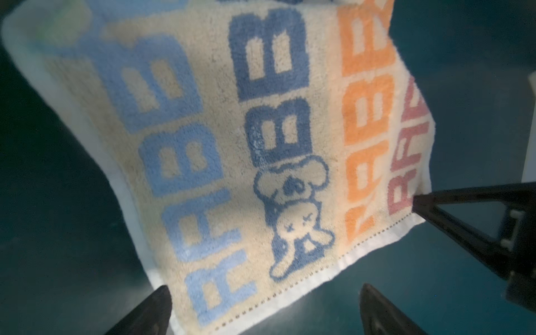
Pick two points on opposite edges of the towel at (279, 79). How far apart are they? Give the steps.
Physical size ≈ 22.4 cm
Opposite edges: (109, 181), (391, 14)
Size in pixels = √((391 − 109)² + (181 − 14)²) = 328 px
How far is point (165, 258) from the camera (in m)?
0.11
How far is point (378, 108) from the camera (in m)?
0.14
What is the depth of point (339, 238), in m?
0.15
